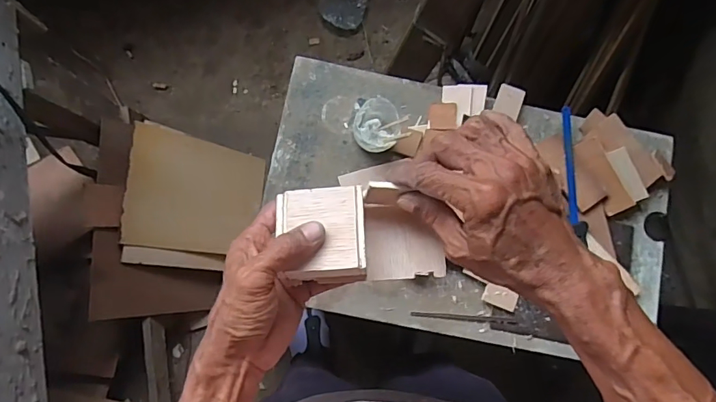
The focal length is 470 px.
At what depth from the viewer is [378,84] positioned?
0.683 m

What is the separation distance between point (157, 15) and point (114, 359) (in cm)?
86.0

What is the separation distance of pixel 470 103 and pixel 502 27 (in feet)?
1.655

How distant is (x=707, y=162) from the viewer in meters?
1.016

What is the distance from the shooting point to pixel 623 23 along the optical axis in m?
0.904

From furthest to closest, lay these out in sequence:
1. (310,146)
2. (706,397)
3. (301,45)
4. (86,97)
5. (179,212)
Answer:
(301,45)
(179,212)
(86,97)
(310,146)
(706,397)

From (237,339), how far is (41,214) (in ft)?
3.496

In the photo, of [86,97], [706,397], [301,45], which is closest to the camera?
[706,397]

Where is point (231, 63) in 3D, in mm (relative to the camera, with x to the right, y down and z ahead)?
(-336, -365, 1249)

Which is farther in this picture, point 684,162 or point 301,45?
point 301,45

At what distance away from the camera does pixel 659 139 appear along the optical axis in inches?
27.12

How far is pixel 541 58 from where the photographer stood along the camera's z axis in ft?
3.432

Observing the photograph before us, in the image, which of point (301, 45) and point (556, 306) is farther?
point (301, 45)

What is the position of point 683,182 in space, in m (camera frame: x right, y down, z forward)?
(0.760, -0.043, 1.099)

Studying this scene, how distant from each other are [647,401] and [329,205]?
23.2cm

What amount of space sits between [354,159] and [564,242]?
39.8cm

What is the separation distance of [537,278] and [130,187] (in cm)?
88.4

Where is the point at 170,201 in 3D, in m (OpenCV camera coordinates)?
(-0.403, 0.002, 1.011)

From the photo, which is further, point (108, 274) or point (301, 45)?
point (301, 45)

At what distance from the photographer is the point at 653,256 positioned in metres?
0.670

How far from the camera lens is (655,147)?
68.2 cm

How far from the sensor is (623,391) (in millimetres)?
287

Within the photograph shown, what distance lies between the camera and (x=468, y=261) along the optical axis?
314mm
